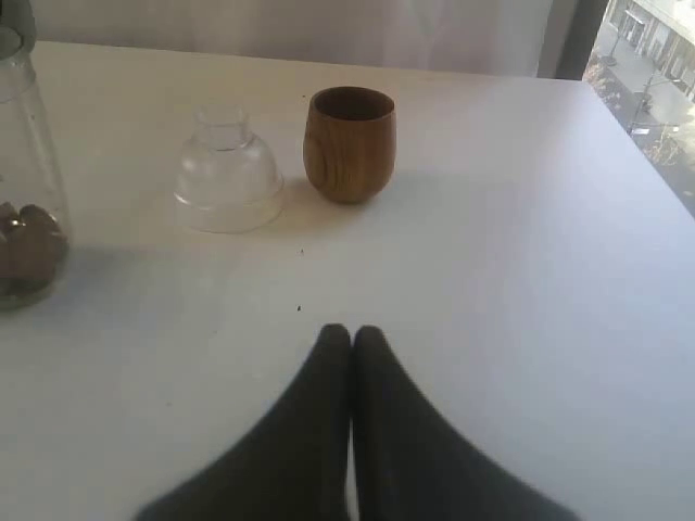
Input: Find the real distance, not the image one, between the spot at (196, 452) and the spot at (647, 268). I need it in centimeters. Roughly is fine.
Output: Roughly 33 cm in a straight line.
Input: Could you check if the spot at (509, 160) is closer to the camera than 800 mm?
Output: Yes
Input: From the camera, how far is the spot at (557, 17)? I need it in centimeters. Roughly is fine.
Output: The depth is 68 cm.
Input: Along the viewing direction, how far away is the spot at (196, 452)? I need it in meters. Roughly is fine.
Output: The depth is 0.26 m.
